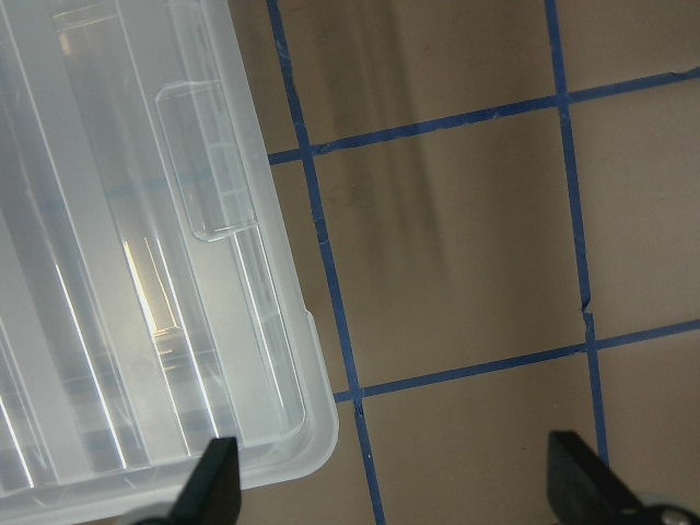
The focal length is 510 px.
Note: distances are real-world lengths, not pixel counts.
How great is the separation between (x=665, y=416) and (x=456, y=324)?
241mm

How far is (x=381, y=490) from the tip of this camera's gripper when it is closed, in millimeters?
403

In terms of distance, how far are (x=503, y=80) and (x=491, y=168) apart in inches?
3.07

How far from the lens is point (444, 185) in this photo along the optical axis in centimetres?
46.8

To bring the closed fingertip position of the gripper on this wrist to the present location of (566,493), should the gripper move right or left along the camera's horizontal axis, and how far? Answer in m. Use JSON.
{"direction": "right", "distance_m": 0.044}

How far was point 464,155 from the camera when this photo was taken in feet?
1.522

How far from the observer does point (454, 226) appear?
1.559 feet

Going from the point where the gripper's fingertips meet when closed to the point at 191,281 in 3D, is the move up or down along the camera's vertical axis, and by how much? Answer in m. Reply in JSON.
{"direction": "up", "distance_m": 0.042}

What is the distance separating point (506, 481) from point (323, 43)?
1.522ft

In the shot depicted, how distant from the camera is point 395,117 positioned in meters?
0.456

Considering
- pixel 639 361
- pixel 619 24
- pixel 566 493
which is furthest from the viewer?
pixel 639 361

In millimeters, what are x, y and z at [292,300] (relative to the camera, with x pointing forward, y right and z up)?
(307, -36, -23)

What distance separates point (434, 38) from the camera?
445 millimetres

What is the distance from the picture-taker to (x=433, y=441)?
20.23 inches

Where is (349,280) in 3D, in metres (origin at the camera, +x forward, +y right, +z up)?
(0.481, -0.003, -0.017)

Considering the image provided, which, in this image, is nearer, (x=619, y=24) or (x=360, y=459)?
(x=619, y=24)

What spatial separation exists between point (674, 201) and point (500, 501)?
344 mm

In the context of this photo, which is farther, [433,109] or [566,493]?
[433,109]

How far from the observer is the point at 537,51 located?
0.450 meters

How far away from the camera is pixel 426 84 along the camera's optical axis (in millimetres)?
452

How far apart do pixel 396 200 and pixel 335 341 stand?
0.483 ft

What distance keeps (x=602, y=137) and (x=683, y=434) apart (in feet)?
1.045

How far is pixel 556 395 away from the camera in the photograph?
50.9 cm

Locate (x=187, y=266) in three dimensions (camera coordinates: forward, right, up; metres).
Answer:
(0.425, -0.138, -0.003)

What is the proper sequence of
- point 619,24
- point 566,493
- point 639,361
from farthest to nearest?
point 639,361 → point 619,24 → point 566,493

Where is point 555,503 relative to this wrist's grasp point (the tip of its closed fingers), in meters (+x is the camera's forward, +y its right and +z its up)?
(-0.020, 0.044, -0.009)
